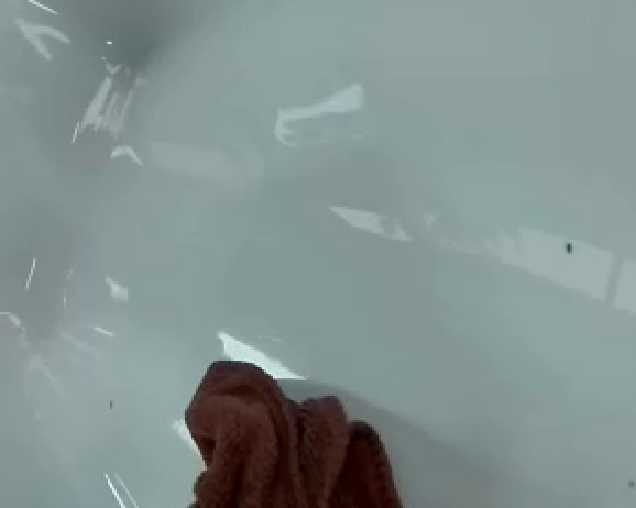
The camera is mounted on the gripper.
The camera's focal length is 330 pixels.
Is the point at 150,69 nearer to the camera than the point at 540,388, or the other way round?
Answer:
the point at 540,388
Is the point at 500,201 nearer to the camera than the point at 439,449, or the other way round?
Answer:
the point at 439,449
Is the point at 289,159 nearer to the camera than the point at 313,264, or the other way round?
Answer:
the point at 313,264
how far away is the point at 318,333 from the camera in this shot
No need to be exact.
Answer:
approx. 5 inches
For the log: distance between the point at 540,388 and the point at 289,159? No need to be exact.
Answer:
approx. 6 inches
